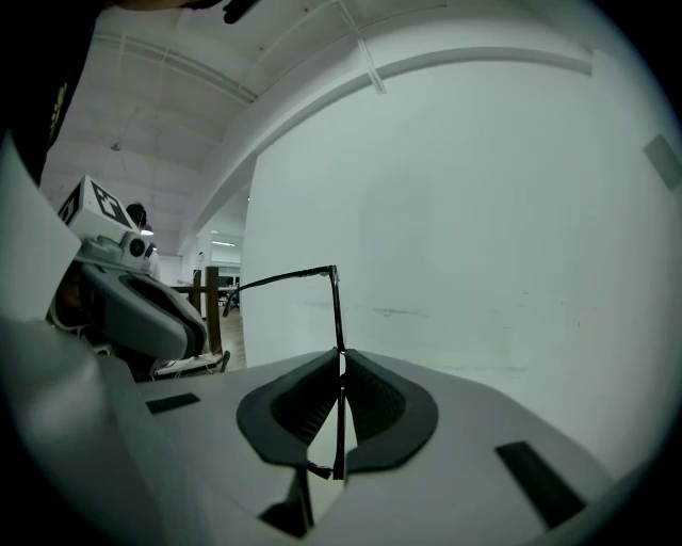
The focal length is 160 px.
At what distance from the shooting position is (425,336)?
1.360 feet

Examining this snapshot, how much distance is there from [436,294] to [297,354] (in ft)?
2.09

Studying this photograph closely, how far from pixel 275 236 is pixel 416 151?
2.465 ft

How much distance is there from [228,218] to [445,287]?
15.217 ft

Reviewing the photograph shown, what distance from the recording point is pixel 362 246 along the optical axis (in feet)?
1.78

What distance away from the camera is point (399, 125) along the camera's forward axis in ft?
1.57

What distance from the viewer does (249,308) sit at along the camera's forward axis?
0.95 m

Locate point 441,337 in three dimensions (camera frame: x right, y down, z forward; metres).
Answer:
(0.277, 0.190, 0.391)

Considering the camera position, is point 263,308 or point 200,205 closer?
point 263,308

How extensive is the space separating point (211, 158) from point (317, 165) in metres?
3.39

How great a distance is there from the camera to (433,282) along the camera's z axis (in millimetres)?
418

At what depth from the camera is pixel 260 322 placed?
2.858 ft

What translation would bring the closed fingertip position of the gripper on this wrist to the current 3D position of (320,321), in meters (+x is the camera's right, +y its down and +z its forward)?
(-0.084, 0.154, 0.516)

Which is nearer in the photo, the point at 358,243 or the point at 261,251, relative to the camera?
the point at 358,243

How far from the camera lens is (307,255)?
2.228 ft

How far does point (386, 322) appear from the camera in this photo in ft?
1.58

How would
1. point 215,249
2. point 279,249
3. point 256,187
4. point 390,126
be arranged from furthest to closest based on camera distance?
point 215,249
point 256,187
point 279,249
point 390,126

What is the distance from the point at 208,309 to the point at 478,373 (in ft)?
8.26

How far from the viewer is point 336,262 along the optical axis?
1.955ft

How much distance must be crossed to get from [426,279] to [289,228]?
645 millimetres

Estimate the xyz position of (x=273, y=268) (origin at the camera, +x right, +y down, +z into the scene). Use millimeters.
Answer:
(-369, -9, 812)

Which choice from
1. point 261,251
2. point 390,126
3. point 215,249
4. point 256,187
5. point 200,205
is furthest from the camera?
point 215,249

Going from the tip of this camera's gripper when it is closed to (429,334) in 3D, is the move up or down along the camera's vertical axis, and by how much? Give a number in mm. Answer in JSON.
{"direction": "down", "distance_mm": 131}

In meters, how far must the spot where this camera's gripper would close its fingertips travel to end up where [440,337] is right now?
0.42

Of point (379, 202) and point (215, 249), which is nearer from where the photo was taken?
point (379, 202)

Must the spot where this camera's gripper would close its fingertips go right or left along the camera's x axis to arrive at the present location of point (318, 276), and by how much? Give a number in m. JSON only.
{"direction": "left", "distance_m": 0.093}

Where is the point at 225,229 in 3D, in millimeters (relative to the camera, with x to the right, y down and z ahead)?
(-3114, -1062, 3647)
